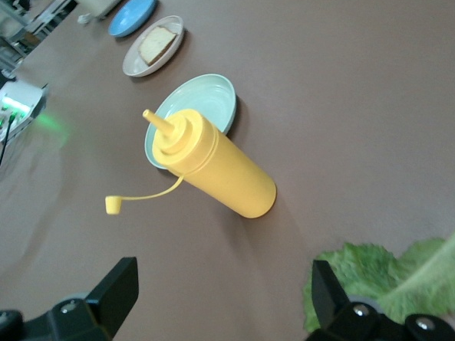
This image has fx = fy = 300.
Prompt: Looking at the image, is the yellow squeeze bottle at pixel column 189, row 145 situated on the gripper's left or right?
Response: Left, as far as I can tell.

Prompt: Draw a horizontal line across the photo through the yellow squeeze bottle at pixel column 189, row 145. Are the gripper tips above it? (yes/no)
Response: No.

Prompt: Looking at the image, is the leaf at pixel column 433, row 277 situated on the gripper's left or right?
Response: Right, as far as I can tell.

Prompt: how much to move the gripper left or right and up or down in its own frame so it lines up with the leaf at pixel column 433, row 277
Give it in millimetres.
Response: Aligning the claw with the leaf at pixel column 433, row 277 in the end effector's frame takes 170 millimetres to the right and 51 millimetres down.

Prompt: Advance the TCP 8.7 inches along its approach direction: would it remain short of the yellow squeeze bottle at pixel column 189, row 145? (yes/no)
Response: no

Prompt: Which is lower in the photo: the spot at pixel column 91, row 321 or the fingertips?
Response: The spot at pixel column 91, row 321 is lower in the photo.

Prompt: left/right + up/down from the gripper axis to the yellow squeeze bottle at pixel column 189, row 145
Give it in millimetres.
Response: You'd move 39 millimetres to the left and 59 millimetres up.

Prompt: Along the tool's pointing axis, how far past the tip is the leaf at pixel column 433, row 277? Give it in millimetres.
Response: I'd say 79 millimetres.

